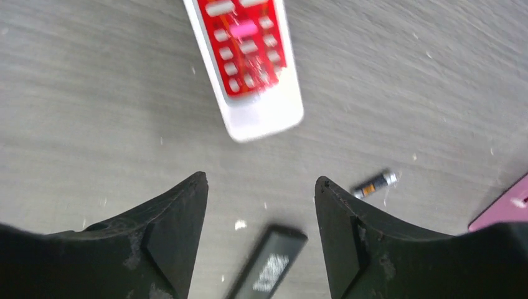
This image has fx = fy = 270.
Is the strip of image to the left of the dark battery at 385,179 wider than the strip to its right?
Yes.
Suppose the picture is mirrored left-to-right. Is the dark battery at 385,179 then to the left or right of the remote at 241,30?
Left.
Using a depth slice that isolates whichever of the remote and the dark battery at 385,179 is nearer, would the slice exclude the dark battery at 385,179?
Yes.
For an observer way out past the remote and the dark battery at 385,179, facing the camera, which would be the background object, the dark battery at 385,179 or the remote?
The remote.
